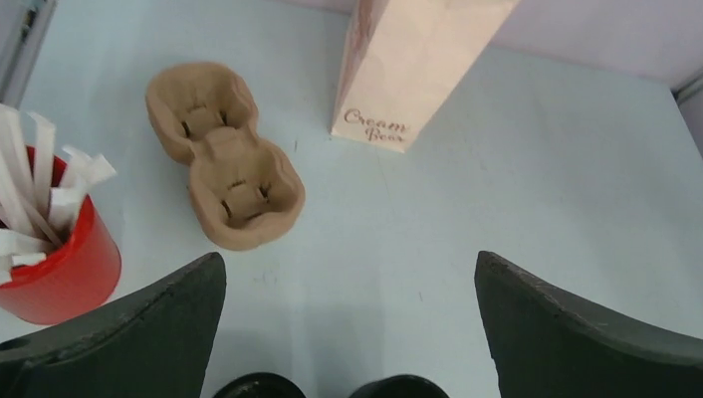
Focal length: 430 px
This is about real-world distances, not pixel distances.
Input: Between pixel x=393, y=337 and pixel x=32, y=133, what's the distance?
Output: ~18 inches
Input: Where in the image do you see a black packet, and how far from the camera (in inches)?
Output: I can't see the black packet here.
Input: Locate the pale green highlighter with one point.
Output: I can't see the pale green highlighter here.
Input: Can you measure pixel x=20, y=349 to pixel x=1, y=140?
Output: ~12 inches
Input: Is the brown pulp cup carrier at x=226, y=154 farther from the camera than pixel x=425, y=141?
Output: no
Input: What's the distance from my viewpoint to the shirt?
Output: I don't see any shirt in this image.
